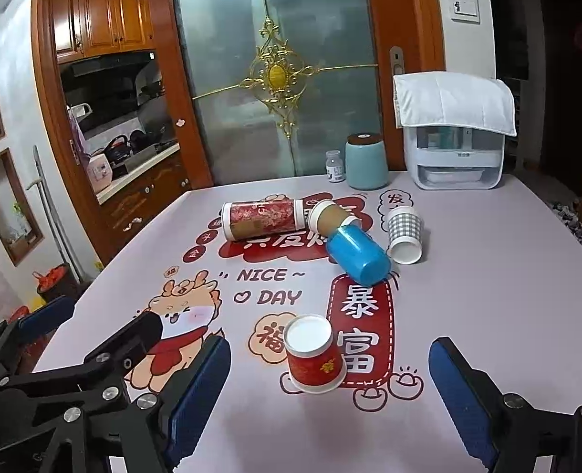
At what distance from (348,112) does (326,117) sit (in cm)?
6.8

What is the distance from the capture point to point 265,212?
1.966ft

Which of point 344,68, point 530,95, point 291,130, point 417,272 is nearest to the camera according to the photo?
point 417,272

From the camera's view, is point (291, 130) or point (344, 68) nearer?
point (344, 68)

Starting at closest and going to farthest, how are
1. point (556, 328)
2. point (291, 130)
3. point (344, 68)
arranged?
point (556, 328)
point (344, 68)
point (291, 130)

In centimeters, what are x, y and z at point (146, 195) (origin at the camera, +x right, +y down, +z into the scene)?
(-96.8, -28.5, 177.8)

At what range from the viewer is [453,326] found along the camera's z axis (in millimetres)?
339

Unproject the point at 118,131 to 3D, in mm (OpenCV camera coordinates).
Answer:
(-1498, -922, 2075)

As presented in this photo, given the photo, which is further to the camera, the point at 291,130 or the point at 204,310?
the point at 291,130

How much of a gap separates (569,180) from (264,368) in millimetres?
3360

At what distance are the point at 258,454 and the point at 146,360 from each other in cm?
24.9

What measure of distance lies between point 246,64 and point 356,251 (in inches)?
28.37

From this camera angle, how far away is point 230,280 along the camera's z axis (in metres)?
0.531

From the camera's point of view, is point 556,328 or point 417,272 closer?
point 556,328

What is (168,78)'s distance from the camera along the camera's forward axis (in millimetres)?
832

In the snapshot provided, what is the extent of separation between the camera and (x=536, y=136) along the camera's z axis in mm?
2297

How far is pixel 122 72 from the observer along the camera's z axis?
1.878 m

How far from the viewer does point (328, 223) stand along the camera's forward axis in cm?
54.5

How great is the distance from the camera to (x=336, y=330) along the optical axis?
0.386 metres

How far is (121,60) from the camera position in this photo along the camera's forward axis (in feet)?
5.495

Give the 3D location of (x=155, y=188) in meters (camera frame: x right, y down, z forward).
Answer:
(-0.947, -0.345, 1.872)

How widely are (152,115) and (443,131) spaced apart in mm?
2457

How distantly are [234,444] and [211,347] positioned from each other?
0.254 meters
